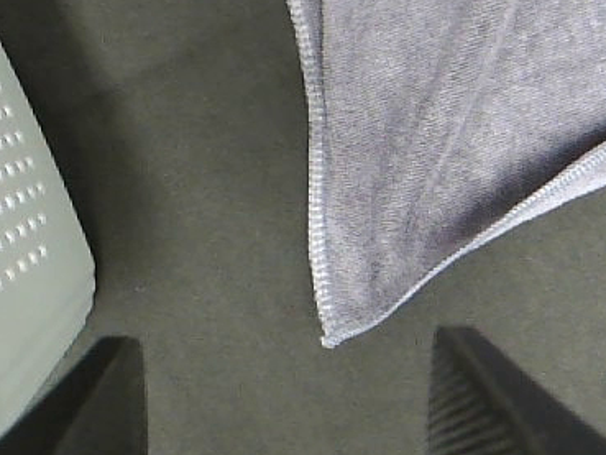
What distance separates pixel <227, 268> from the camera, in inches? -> Somewhere near 13.8 in.
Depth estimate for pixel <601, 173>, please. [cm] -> The depth is 33.1 cm.
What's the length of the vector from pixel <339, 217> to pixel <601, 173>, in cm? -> About 10.7 cm.
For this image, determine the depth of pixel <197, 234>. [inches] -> I'd estimate 13.8 in.
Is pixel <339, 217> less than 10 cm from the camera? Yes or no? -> No
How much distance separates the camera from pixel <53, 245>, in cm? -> 30.7 cm from the camera.
